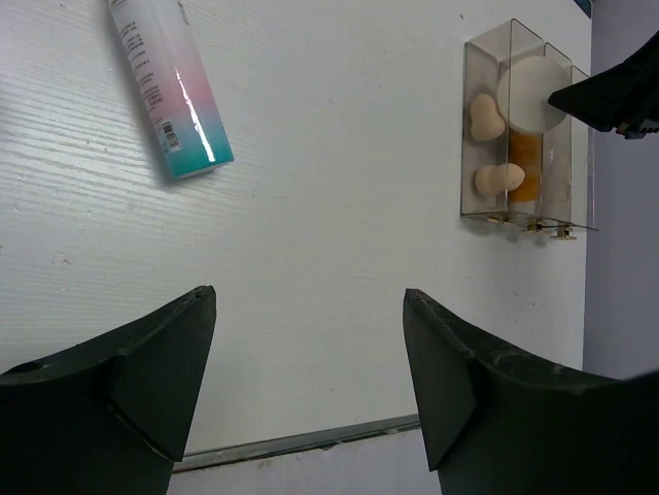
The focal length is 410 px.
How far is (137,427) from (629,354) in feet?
2.741

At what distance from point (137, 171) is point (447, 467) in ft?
0.867

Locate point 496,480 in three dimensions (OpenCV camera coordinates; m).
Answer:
(0.032, 0.042, 0.073)

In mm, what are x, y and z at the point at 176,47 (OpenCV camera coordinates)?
(-92, -129, 254)

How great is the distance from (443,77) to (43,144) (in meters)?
0.415

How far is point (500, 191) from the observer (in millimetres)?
481

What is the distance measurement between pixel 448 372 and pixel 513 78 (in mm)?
487

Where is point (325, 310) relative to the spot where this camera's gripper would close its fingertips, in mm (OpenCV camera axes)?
(9, 38, 223)

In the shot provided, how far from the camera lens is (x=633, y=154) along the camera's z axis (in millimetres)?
705

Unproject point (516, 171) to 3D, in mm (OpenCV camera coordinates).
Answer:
(232, -95, 478)

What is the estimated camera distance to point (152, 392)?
0.096 m

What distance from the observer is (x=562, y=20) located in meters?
0.667

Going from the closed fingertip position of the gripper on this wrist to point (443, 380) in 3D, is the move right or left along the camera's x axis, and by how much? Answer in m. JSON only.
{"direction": "right", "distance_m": 0.035}

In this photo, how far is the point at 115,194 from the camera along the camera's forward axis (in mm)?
271

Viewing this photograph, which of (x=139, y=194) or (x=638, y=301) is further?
(x=638, y=301)

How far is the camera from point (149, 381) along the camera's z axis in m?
0.094

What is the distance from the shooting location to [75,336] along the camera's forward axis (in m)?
0.256

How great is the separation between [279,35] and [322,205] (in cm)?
15.1

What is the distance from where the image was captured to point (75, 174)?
10.11 inches

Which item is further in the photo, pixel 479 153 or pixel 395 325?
pixel 479 153

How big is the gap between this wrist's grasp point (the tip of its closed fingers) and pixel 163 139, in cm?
17.4

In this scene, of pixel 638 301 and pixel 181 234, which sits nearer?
pixel 181 234

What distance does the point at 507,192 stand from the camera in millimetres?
479

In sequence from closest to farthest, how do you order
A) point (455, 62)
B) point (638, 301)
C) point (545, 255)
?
point (455, 62) → point (545, 255) → point (638, 301)

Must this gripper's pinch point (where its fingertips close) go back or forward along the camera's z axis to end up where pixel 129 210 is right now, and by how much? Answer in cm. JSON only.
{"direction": "forward", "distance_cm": 12.6}

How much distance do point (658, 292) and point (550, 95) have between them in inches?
16.65

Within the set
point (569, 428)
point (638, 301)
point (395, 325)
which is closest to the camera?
point (569, 428)
